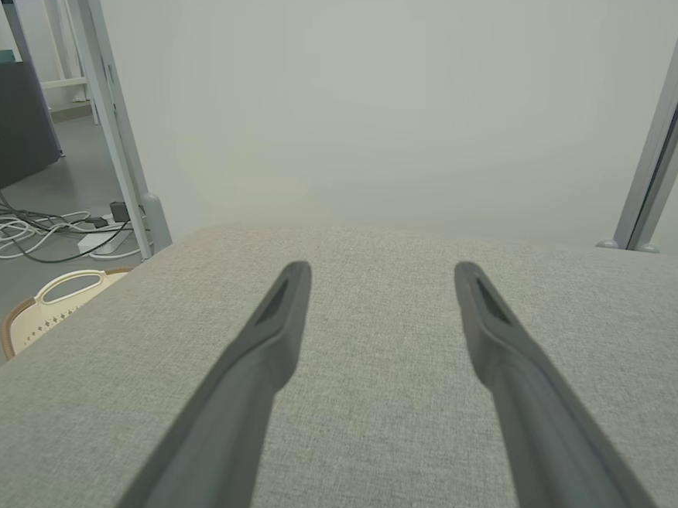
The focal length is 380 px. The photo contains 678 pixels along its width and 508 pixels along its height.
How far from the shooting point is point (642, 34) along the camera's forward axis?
0.483m

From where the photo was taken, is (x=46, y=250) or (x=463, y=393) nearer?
(x=463, y=393)

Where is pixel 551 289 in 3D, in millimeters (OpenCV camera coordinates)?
(186, 32, 311)

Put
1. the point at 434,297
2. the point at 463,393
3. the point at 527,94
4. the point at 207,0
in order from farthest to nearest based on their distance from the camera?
1. the point at 207,0
2. the point at 527,94
3. the point at 434,297
4. the point at 463,393

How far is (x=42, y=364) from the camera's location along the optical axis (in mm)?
301

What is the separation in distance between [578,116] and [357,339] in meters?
0.553

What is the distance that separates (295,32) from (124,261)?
919 millimetres

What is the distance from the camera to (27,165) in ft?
6.144

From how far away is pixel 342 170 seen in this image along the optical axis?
75.3 centimetres

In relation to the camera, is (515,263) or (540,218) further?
(540,218)

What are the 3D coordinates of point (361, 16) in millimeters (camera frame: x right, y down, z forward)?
(37, -386, 605)

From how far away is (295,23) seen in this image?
0.645m

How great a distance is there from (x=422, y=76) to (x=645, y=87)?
351mm

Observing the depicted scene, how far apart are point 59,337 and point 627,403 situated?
0.415 m

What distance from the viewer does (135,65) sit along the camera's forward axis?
78.6 cm

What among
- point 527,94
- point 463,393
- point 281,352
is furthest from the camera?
point 527,94

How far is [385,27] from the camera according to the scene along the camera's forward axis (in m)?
0.601

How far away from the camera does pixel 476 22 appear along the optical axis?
553 millimetres

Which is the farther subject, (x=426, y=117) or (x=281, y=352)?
(x=426, y=117)

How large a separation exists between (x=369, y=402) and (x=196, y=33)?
0.739m

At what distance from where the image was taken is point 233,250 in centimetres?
43.0

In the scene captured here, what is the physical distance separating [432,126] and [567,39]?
0.244m

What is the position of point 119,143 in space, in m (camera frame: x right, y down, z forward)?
(-0.502, -0.256, 0.939)
